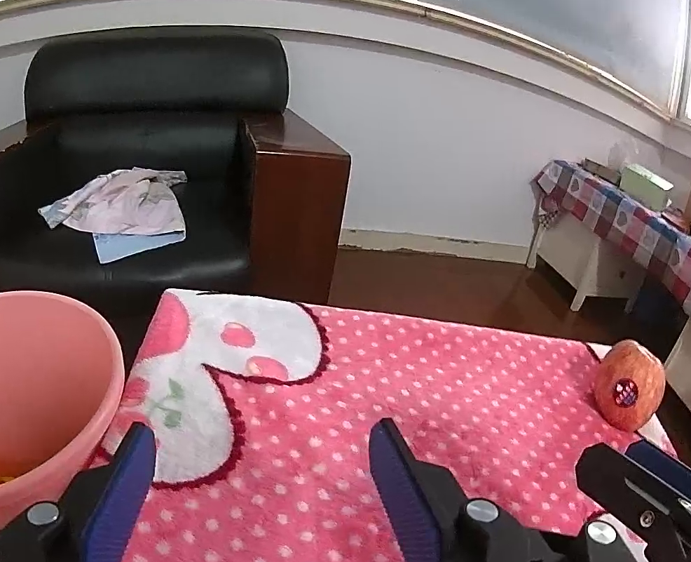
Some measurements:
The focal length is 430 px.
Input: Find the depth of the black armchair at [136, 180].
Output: 91.7 cm.
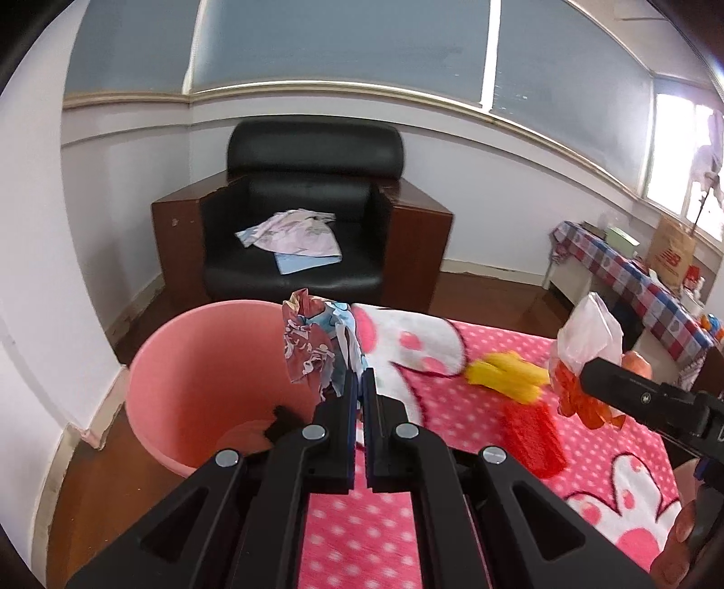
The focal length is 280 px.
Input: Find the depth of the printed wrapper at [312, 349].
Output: 14.0 cm.
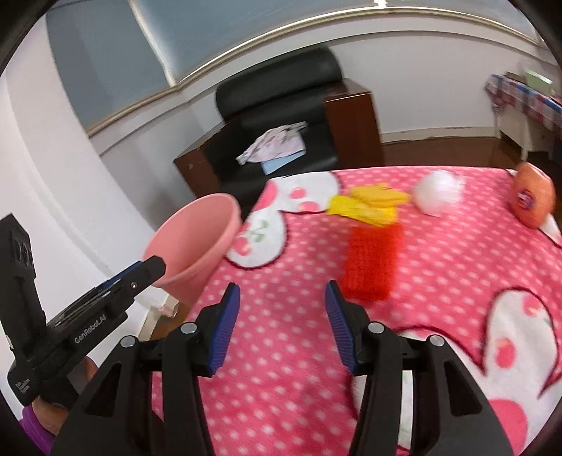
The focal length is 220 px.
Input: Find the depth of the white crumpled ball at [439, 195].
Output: 19.8 cm.
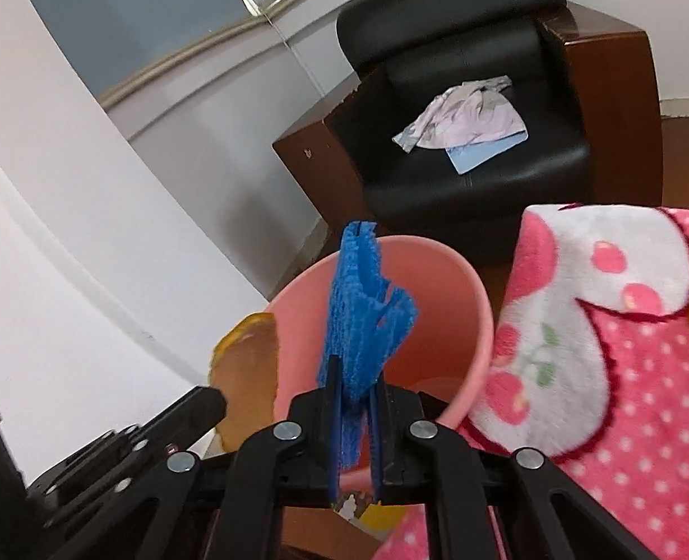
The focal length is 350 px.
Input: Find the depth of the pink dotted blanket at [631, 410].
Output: 13.6 cm.
